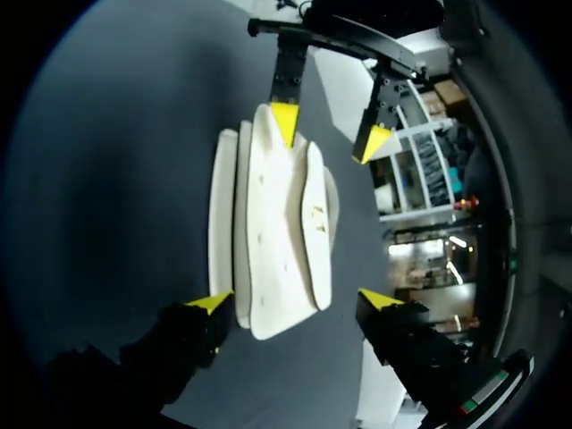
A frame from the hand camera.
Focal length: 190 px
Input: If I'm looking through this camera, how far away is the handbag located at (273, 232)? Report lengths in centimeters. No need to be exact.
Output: 15cm
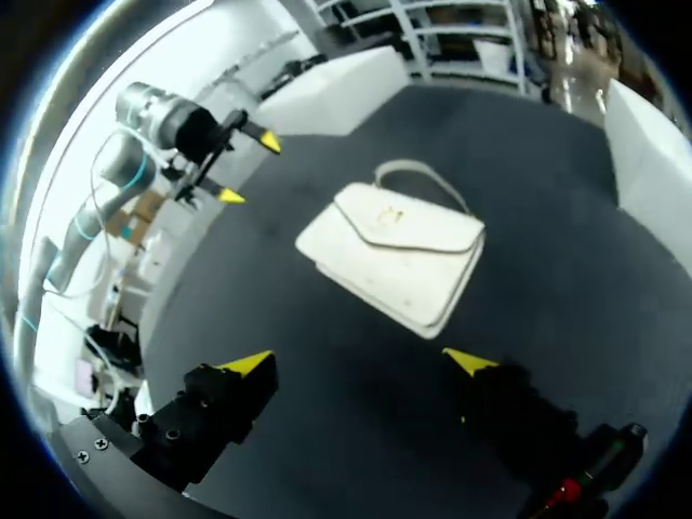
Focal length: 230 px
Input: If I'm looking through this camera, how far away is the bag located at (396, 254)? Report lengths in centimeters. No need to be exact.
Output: 23cm
